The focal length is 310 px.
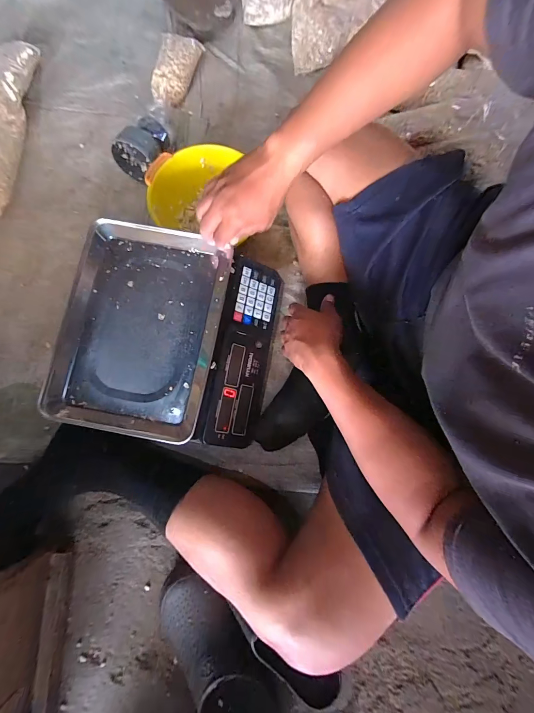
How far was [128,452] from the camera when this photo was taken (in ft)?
1.78

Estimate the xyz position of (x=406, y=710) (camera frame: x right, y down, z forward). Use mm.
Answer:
(234, 591, 520)

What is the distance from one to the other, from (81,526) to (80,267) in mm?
441

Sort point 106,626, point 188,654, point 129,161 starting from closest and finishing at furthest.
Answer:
point 188,654 < point 106,626 < point 129,161

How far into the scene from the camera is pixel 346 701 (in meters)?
0.51

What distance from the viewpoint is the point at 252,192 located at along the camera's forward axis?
407mm

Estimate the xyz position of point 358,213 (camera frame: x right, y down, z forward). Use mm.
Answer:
(144, -227, 492)

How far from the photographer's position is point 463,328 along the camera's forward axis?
312 mm

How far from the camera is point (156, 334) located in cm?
50.5

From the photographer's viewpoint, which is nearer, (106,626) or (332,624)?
(332,624)

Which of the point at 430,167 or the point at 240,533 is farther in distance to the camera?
the point at 430,167

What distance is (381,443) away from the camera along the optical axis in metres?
0.38

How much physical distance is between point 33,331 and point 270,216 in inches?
20.24

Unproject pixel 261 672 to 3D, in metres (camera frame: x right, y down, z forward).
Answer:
(-0.008, 0.466, 0.460)

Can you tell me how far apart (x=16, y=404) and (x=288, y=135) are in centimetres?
64.4

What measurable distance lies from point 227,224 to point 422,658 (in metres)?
0.77

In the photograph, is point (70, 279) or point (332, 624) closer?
point (332, 624)

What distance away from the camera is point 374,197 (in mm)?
480

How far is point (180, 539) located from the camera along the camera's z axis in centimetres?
45.6

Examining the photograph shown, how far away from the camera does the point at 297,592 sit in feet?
1.23

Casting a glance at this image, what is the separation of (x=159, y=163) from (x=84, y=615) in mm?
796

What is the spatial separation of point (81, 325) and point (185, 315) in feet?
0.56

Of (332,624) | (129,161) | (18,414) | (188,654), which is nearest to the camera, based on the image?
(332,624)
